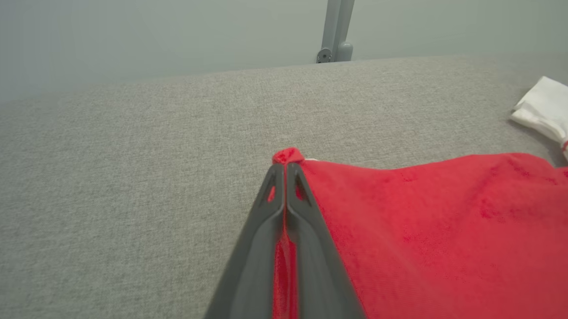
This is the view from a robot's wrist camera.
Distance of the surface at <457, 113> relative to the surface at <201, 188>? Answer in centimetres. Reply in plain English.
roughly 23 centimetres
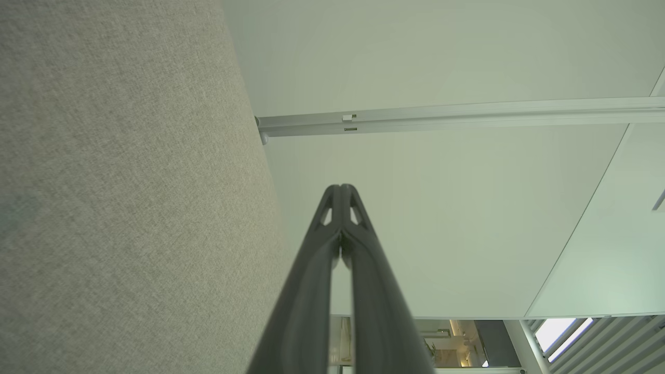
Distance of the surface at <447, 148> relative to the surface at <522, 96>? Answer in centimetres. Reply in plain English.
roughly 20 centimetres
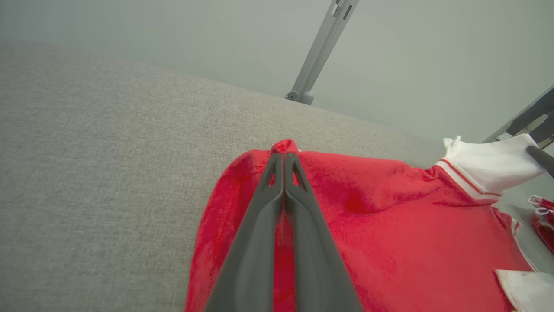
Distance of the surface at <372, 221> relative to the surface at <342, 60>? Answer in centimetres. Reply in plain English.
roughly 54 centimetres
